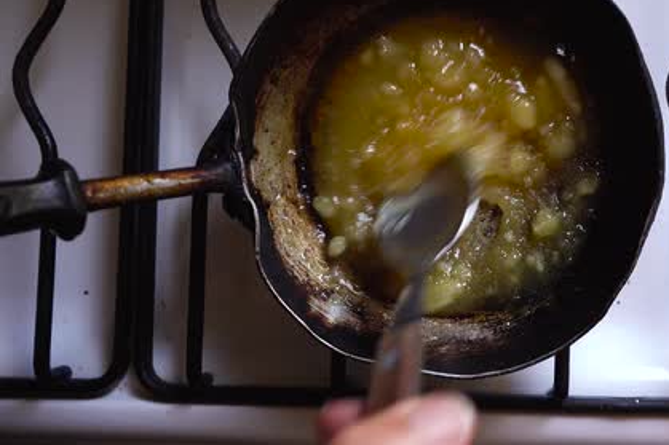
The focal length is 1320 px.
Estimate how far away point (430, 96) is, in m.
0.609
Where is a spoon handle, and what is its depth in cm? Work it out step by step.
Location: (398, 354)
Opposite edges: (382, 409), (419, 281)
Size in pixels = sqrt((419 - 382)^2 + (409 - 281)^2) = 133 px
Actual size ≈ 4.7 cm
Depth = focal length * actual size / size in pixels = 1320 * 4.7 / 133 = 46.6 cm
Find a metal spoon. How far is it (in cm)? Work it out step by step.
Location: (414, 257)
Opposite edges: (376, 410), (446, 158)
Size in pixels = sqrt((446 - 376)^2 + (410 - 158)^2) = 262 px
Actual size ≈ 11.8 cm
Depth = focal length * actual size / size in pixels = 1320 * 11.8 / 262 = 59.5 cm
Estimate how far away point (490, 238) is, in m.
0.607
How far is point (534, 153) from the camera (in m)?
0.604
